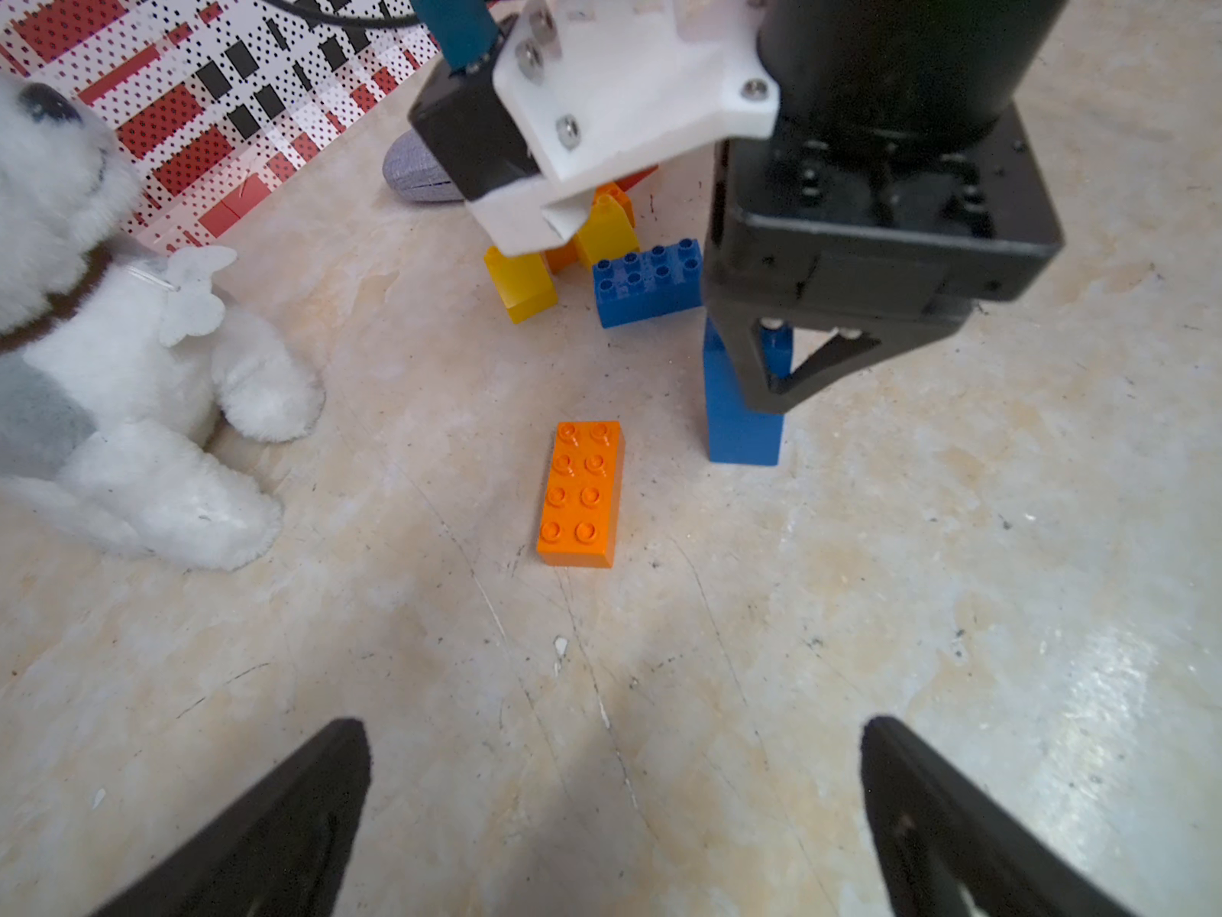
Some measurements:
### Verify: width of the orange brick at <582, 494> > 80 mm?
no

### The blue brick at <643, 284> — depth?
~290 mm

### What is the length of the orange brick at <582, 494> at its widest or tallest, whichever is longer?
~65 mm

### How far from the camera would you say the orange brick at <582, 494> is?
~234 mm

